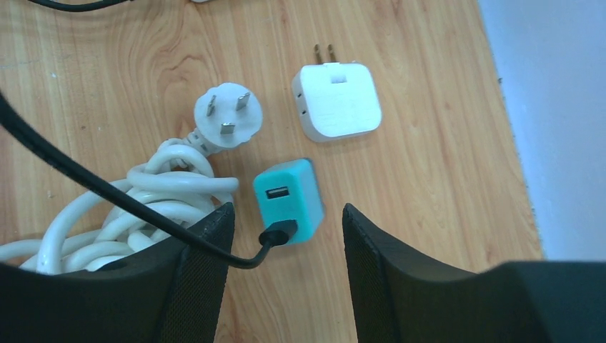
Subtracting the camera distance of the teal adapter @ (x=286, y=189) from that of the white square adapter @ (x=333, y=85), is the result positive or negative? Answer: positive
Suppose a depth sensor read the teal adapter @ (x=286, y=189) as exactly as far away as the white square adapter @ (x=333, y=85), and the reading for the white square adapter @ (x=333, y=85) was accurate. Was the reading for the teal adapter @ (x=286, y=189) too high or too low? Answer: too high
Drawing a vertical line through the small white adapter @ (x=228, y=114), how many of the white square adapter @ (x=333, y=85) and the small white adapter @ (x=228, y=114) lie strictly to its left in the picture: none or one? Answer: none
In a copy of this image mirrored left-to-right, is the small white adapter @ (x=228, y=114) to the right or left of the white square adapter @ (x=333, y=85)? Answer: right
